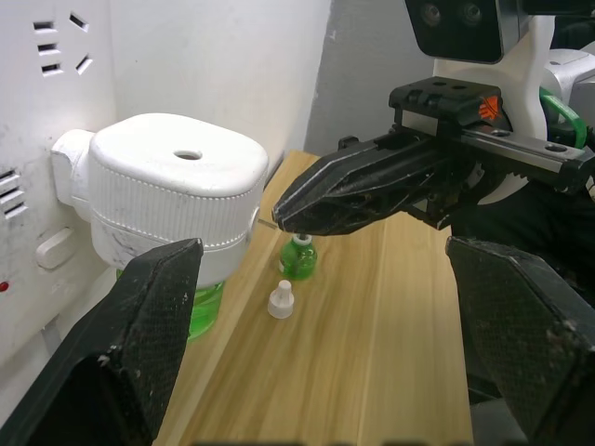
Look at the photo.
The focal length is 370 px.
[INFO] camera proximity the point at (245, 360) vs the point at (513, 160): the point at (513, 160)
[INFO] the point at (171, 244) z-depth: 0.096 meters
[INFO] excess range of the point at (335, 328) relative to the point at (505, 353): 0.276 meters
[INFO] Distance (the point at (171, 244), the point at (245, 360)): 0.246 meters
